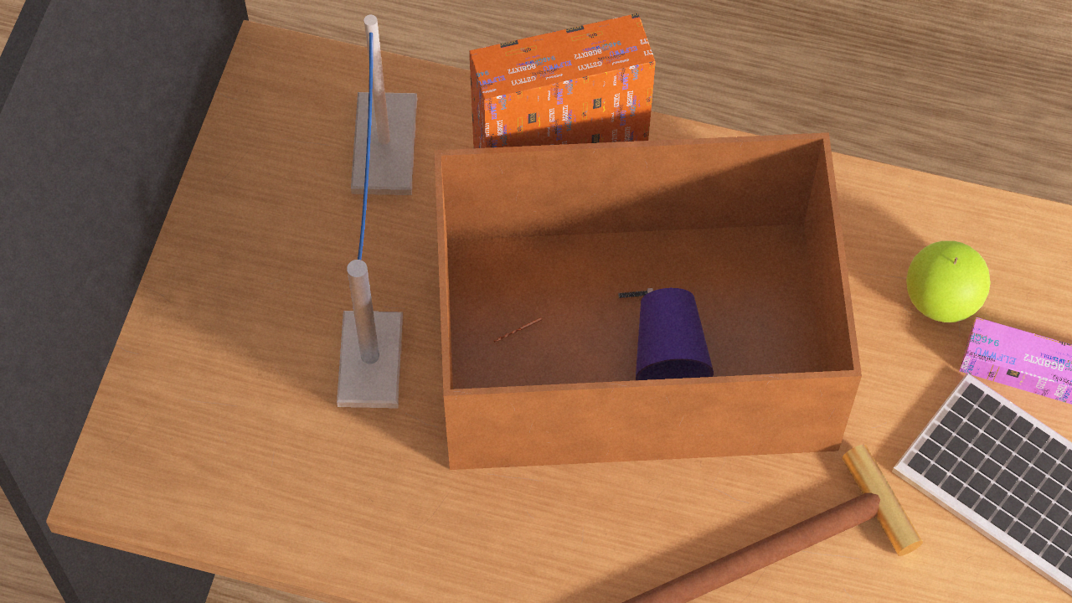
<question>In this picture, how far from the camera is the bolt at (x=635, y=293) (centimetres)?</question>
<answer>221</answer>
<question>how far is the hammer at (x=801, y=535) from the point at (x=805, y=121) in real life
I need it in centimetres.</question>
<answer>120</answer>
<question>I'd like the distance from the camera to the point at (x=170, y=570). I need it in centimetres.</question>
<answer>261</answer>
